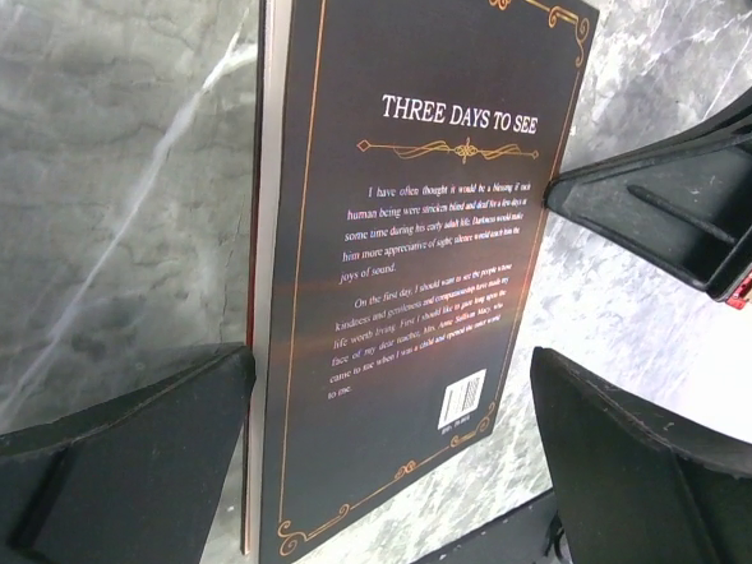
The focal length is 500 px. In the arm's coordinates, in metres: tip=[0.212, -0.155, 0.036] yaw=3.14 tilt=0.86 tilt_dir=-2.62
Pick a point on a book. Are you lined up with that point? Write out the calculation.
Book: at (415, 107)
Spot straight below the gripper: (342, 328)
Error right in the picture ≈ 0.031 m
Error up in the picture ≈ 0.065 m
Picture right, in the arm's axes = (cos(yaw), sin(yaw)) = (cos(3.14), sin(3.14)) = (-1.000, 0.002)
Picture up, in the arm's axes = (-sin(yaw), cos(yaw)) = (-0.002, -1.000)
Move = error right × picture right + error up × picture up = 0.031 × (-1.000, 0.002) + 0.065 × (-0.002, -1.000) = (-0.031, -0.065) m
Goal = tip + move = (0.212, -0.155) + (-0.031, -0.065) = (0.181, -0.220) m
Distance to move = √((-0.031)² + (-0.065)²) = 0.072 m
Lined up (within 0.02 m)? 0.072 ≥ 0.02, so no
